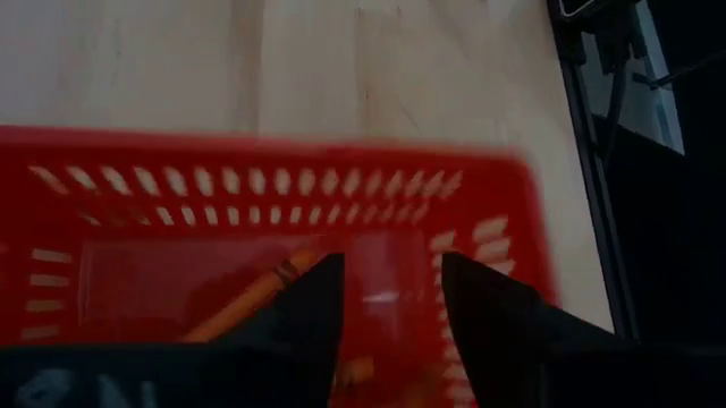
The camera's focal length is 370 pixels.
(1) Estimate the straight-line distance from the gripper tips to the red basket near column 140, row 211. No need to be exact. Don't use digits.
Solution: Eight centimetres.
